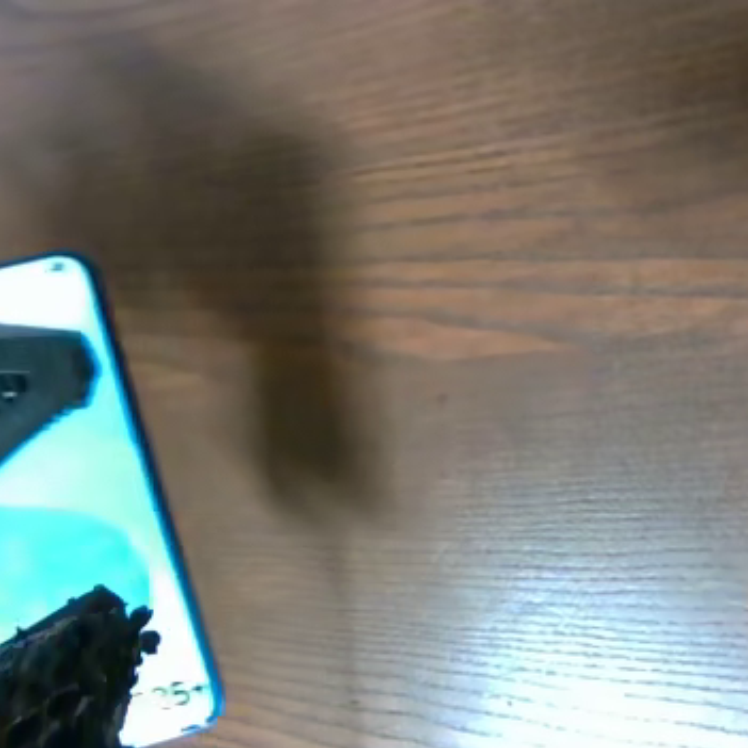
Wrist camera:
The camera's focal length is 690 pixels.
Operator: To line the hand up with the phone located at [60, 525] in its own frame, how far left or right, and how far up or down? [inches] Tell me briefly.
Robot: It's 4.7 in left and 2.3 in down.
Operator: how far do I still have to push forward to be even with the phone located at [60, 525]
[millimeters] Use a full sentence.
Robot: In the pointing direction, the distance still to close between the jaws and the phone located at [60, 525] is 101 mm.
